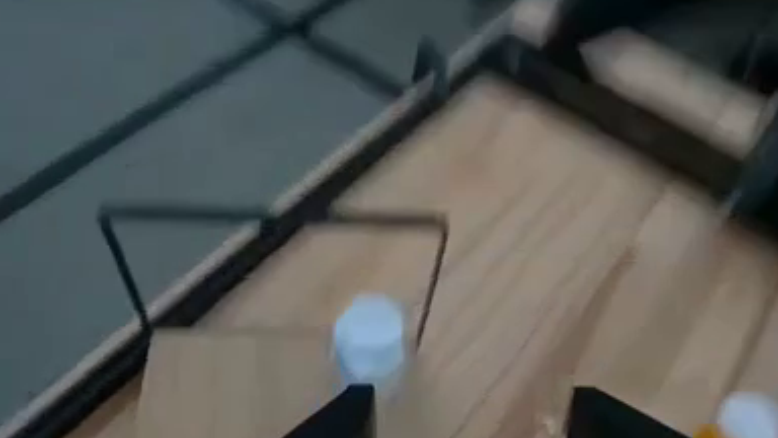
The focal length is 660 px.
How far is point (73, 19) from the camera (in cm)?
201.5
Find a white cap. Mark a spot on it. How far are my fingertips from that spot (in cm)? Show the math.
Where the fingertips would meet: at (482, 423), depth ~ 11.0 cm
White cap: at (369, 323), depth ~ 40.6 cm
Ahead = object depth - fingertip depth = 40.6 - 11.0 = 29.6 cm
Right of the fingertips ~ -4.2 cm
Down from the fingertips ~ -1.0 cm
Straight-line distance = sqrt(ahead**2 + right**2 + down**2) = sqrt(29.6**2 + (-4.2)**2 + (-1.0)**2) = 29.9 cm
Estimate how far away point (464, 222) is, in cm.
63.5
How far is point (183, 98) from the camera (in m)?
1.891
